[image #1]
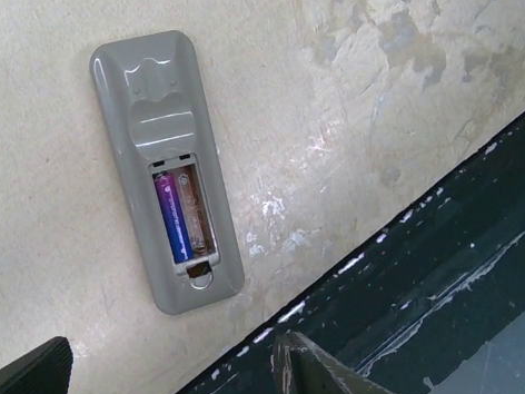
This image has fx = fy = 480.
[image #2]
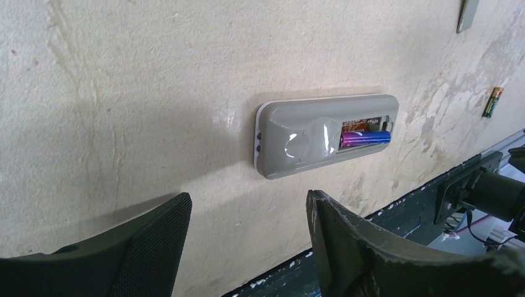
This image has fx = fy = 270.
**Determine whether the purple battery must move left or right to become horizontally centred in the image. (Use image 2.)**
left

